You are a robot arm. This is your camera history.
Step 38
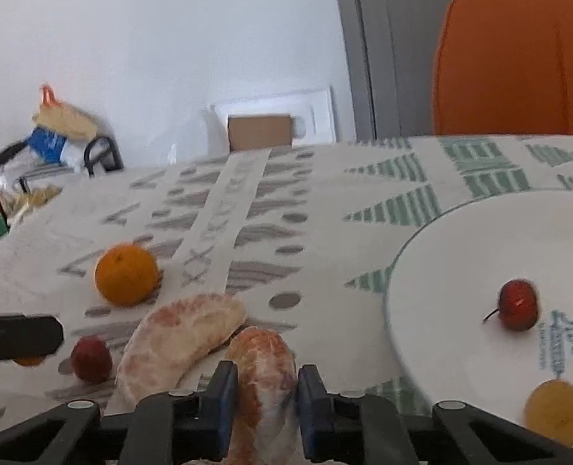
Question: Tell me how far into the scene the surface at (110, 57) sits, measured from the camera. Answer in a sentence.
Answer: From the lens, the surface at (110, 57) is about 167.1cm away.

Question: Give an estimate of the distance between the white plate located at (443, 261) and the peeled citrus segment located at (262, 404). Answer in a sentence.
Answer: The distance of the white plate located at (443, 261) from the peeled citrus segment located at (262, 404) is about 14.6cm.

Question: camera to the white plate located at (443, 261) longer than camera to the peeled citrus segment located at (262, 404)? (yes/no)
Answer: yes

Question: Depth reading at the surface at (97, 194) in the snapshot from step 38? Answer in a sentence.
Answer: Along the camera's viewing axis, the surface at (97, 194) in the snapshot from step 38 is 49.6cm out.

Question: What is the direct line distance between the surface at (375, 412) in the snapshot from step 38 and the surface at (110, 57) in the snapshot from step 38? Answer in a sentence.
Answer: The vector from the surface at (375, 412) in the snapshot from step 38 to the surface at (110, 57) in the snapshot from step 38 has a length of 189.1cm.

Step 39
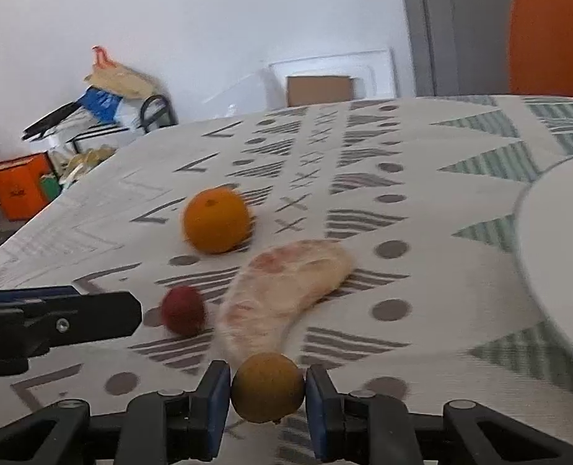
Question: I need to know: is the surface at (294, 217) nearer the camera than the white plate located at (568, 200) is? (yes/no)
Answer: no

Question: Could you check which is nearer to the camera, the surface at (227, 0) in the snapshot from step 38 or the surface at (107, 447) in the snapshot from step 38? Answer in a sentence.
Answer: Between the surface at (227, 0) in the snapshot from step 38 and the surface at (107, 447) in the snapshot from step 38, the lens is nearest to the surface at (107, 447) in the snapshot from step 38.

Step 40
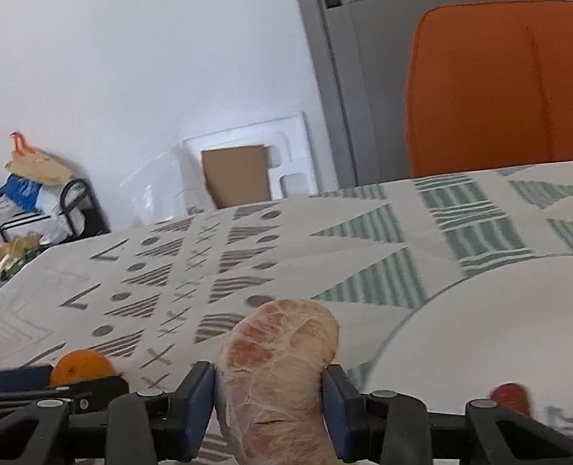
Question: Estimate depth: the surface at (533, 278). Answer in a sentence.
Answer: In this image, the depth of the surface at (533, 278) is roughly 21.8cm.

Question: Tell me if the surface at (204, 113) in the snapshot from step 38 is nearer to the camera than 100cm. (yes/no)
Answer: no

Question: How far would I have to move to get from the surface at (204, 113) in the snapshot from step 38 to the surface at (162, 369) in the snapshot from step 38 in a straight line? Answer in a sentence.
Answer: The surface at (204, 113) in the snapshot from step 38 and the surface at (162, 369) in the snapshot from step 38 sit about 152.2cm from each other.

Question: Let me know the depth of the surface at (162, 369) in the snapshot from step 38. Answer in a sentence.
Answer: The depth of the surface at (162, 369) in the snapshot from step 38 is 21.3cm.

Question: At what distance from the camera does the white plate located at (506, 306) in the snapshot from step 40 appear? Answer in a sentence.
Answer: The photo places the white plate located at (506, 306) in the snapshot from step 40 at a depth of 21.5cm.

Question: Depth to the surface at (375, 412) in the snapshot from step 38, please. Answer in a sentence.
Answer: The surface at (375, 412) in the snapshot from step 38 appears at a camera distance of 8.9cm.

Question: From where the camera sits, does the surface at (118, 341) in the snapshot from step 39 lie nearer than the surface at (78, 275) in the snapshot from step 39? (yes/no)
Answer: yes

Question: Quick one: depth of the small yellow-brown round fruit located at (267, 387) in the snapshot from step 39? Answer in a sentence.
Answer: The small yellow-brown round fruit located at (267, 387) in the snapshot from step 39 has a depth from the camera of 12.0cm.

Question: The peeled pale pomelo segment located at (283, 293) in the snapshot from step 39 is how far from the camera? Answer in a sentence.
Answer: The distance between the camera and the peeled pale pomelo segment located at (283, 293) in the snapshot from step 39 comes out to 21.5cm.

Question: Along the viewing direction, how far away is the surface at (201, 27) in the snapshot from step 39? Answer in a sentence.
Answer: The surface at (201, 27) in the snapshot from step 39 has a depth from the camera of 165.5cm.

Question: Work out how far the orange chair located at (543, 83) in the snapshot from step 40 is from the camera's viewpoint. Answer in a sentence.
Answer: The range from the camera to the orange chair located at (543, 83) in the snapshot from step 40 is 60.9cm.

